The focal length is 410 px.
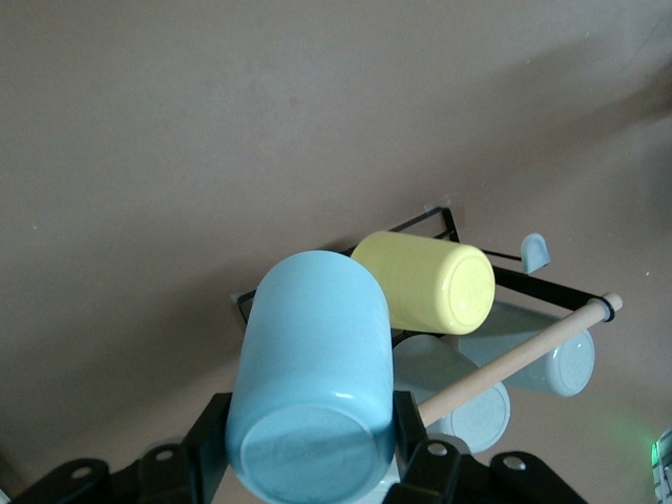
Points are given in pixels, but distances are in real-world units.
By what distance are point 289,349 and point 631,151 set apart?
57.8 cm

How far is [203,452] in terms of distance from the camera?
0.12 meters

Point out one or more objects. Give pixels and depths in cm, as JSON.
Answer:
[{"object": "blue cup", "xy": [310, 383], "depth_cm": 12.2}, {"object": "yellow cup", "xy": [431, 281], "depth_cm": 25.4}]

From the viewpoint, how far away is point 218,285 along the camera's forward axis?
1.201 ft

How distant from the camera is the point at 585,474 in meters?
0.60

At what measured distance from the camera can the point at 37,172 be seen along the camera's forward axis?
0.30 meters

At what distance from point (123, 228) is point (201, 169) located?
3.12 inches

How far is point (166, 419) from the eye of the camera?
1.210 feet

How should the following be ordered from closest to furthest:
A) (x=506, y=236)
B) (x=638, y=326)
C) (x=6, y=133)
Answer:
(x=6, y=133)
(x=506, y=236)
(x=638, y=326)

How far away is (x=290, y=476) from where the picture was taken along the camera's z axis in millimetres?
126

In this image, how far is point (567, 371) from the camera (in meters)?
0.30

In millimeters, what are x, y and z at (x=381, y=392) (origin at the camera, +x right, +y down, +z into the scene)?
(14, 44, 132)

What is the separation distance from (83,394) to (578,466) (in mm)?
645

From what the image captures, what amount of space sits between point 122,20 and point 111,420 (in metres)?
0.33

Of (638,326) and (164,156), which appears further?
(638,326)

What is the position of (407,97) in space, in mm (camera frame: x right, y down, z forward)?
(68, -158, 401)

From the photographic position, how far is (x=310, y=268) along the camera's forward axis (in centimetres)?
17.8

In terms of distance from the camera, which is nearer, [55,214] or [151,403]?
[55,214]
